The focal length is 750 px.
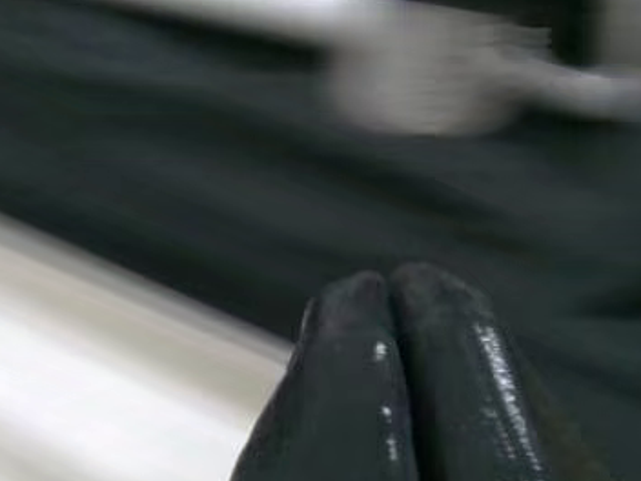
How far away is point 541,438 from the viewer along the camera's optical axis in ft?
0.198

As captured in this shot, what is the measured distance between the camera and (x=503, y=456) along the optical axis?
0.191 feet

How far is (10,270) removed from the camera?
0.836 ft

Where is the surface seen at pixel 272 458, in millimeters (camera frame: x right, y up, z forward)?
(-4, -19, 63)

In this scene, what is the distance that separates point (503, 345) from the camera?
71 millimetres

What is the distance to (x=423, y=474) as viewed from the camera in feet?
0.200

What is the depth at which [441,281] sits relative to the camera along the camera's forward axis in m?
0.083

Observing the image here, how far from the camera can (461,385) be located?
6.4 centimetres

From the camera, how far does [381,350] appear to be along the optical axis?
70mm

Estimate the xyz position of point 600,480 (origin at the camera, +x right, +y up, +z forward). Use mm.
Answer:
(24, -20, 61)

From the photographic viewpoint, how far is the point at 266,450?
65 mm

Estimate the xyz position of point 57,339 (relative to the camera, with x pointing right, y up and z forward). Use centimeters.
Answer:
(-8.1, -3.1, 23.0)
